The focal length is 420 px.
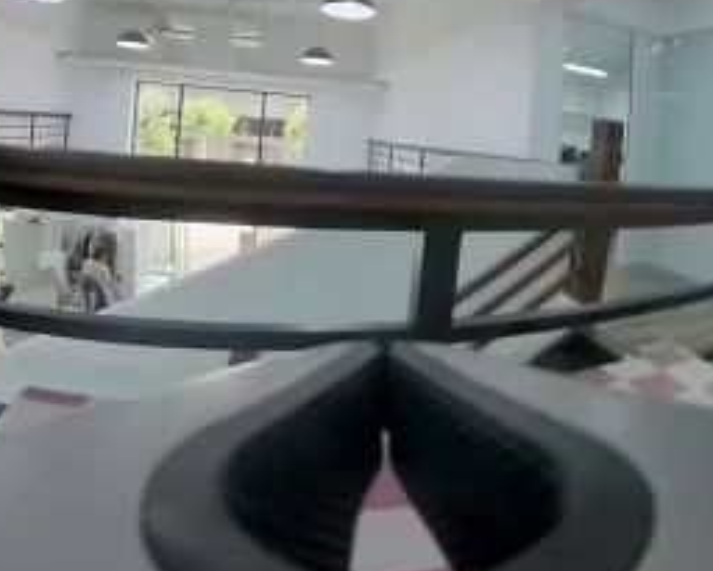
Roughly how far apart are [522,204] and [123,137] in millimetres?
5844

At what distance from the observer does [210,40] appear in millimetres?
4799

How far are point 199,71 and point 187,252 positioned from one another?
241.8 cm

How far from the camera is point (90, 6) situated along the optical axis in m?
4.342

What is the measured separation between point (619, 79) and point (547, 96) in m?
1.130

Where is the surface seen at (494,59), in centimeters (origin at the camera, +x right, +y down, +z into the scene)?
(128.1, -198.3, 330.0)

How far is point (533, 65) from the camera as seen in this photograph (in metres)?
2.905

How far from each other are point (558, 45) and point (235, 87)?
3.999m

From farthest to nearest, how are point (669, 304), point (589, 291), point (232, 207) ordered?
point (589, 291), point (669, 304), point (232, 207)

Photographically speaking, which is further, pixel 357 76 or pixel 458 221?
pixel 357 76

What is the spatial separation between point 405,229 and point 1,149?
529 millimetres

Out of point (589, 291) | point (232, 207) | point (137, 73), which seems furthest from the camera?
point (137, 73)

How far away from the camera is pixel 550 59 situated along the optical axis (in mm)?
2900

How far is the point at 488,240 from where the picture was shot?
232.3cm

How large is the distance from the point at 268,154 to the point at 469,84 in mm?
2791

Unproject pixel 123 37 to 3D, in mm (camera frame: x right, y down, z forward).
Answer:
(-3169, -3041, 4462)

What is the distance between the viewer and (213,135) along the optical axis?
16.802 ft

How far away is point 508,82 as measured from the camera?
318.6 cm

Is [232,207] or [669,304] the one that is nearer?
[232,207]

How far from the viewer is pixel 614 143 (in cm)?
209.2

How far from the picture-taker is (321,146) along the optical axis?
541.4 centimetres

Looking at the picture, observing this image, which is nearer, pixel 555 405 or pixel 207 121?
pixel 555 405

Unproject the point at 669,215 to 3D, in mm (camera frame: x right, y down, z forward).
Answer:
(538, -85, 624)
